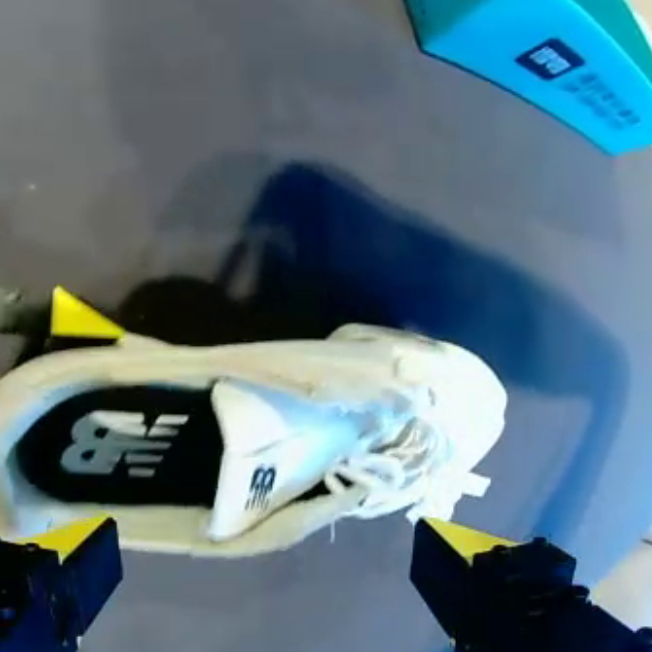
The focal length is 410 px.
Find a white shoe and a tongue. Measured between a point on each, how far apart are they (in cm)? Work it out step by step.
White shoe: at (187, 421), depth ≈ 18.7 cm
Tongue: at (283, 438), depth ≈ 13.2 cm
Difference across the image ≈ 4.2 cm
Depth difference = 18.7 - 13.2 = 5.5 cm
Straight-line distance = √(difference across the image² + depth difference²) = √(4.2² + 5.5²) = 6.9 cm
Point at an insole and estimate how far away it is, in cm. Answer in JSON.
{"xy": [135, 444], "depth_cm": 18.1}
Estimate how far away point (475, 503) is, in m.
0.30
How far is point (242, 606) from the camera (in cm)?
24.7
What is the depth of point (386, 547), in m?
0.28
